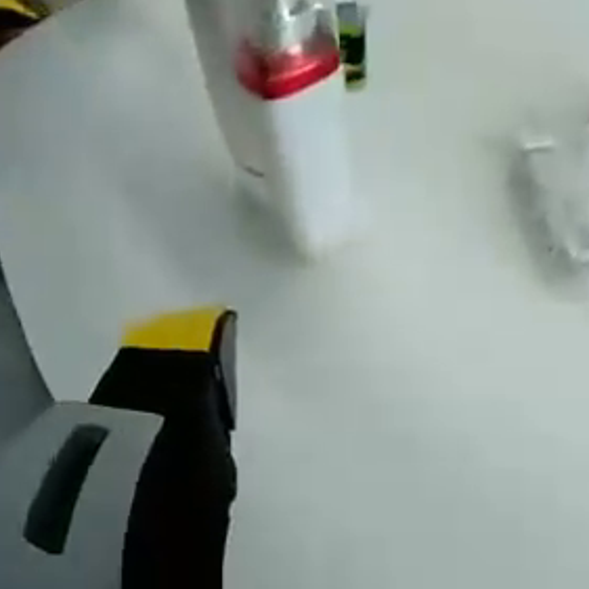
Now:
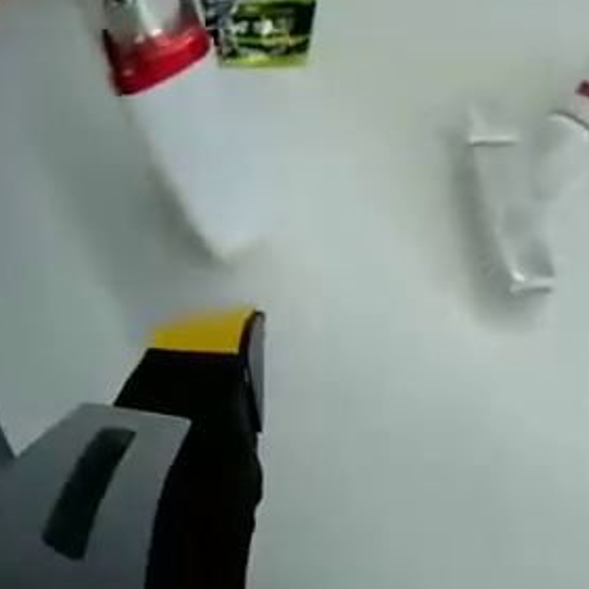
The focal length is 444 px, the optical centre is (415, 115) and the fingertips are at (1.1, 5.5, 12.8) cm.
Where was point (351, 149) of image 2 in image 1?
[416, 160]
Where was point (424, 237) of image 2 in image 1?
[490, 232]
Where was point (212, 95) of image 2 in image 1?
[334, 103]
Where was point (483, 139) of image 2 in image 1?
[535, 146]
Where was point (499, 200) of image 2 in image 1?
[555, 195]
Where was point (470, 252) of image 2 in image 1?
[531, 242]
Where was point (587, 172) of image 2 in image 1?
out of view
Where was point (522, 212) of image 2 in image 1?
[575, 204]
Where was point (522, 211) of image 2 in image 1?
[574, 203]
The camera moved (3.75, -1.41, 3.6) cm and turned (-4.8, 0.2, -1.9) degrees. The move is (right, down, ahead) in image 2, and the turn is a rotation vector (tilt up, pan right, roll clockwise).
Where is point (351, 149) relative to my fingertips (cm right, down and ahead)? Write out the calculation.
Match in image 1: (416, 160)
Lens distortion: small
Corrected for the turn = (416, 160) rotated by (4.8, -0.2, 1.9) degrees = (414, 123)
Parallax in x = 414 - 351 = 63 px
Pixels from centre = 414 - 415 = -1 px
Depth = (focal length × move right - pixels from centre × move ahead) / parallax = (444 × 3.75 - (-1) × 3.6) / 63 = (1665 - (-3.6)) / 63 = 1668.6 / 63 = 26.5 cm
Right of the camera = (x - centre x) × depth / focal length = (351 - 415) × 26.5 / 444 = -3.8 cm
Down from the camera = (y - centre y) × depth / focal length = (149 - 115) × 26.5 / 444 = 2.0 cm
From the fingertips = (right, down, depth) - fingertips = (-3.8, 2.0, 26.5) - (1.1, 5.5, 12.8) = (-4.9, -3.5, 13.7) cm
If I closed now, would that point be between the fingertips? no
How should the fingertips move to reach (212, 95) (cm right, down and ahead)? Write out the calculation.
Match in image 1: (334, 103)
Lens distortion: too large to triangulate
Estimated depth ≈ 14.4 cm
Right of the camera ≈ -7.1 cm
Down from the camera ≈ -0.7 cm
From the fingertips = (right, down, depth) - fingertips = (-7.1, -0.7, 14.4) - (1.1, 5.5, 12.8) = (-8.2, -6.2, 1.6) cm
If I closed now, would that point be between the fingertips? no
